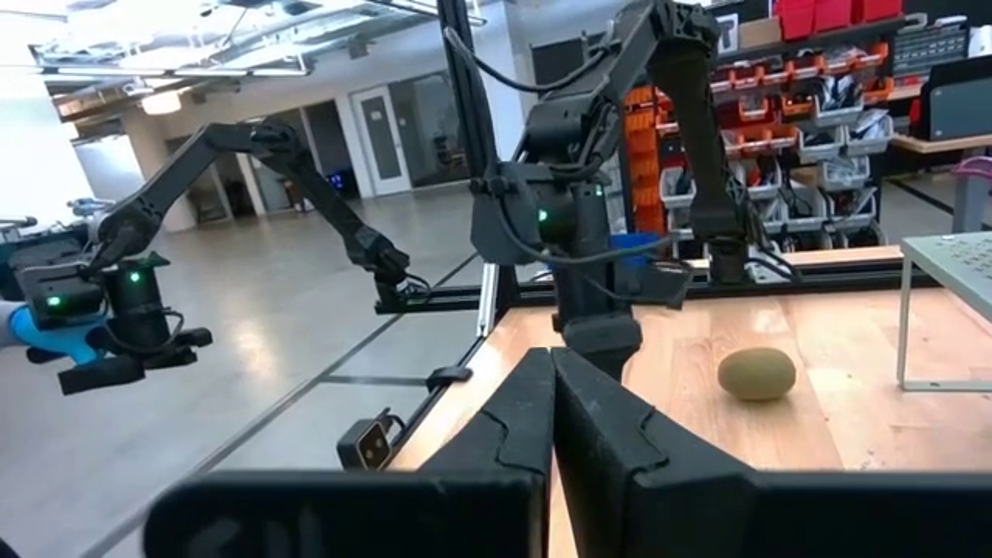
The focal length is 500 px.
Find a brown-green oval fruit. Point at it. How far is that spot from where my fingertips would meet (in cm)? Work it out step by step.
Where the fingertips would meet: pixel (547, 365), depth ≈ 10.9 cm
Brown-green oval fruit: pixel (755, 372), depth ≈ 49.5 cm
Ahead = object depth - fingertip depth = 49.5 - 10.9 = 38.6 cm
Right of the fingertips ≈ 24.5 cm
Down from the fingertips ≈ 7.4 cm
Straight-line distance = sqrt(ahead^2 + right^2 + down^2) = sqrt(38.6^2 + 24.5^2 + 7.4^2) = 46.3 cm
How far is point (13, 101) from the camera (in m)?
4.323
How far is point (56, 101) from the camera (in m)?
4.671
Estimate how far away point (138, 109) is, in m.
4.981
